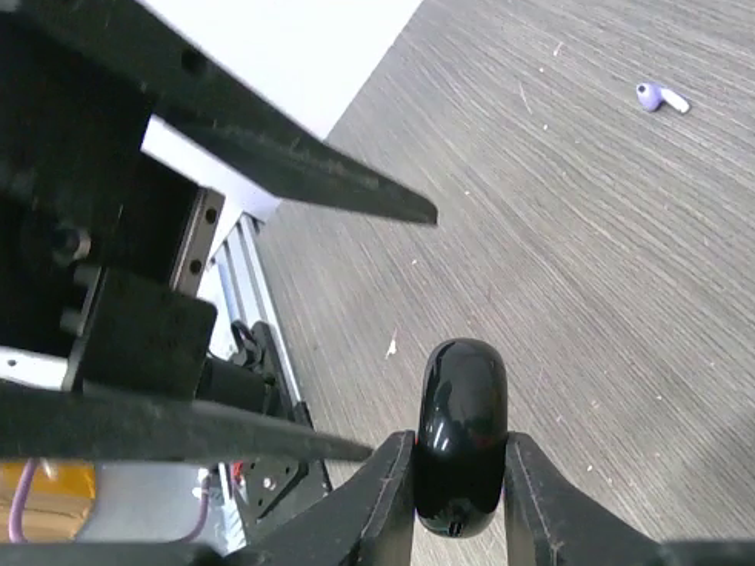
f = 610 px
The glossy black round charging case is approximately 20 millimeters in width.
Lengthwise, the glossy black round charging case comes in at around 46 millimeters.
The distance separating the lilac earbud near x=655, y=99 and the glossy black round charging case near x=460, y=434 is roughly 291 millimeters.
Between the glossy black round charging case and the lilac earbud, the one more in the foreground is the glossy black round charging case.
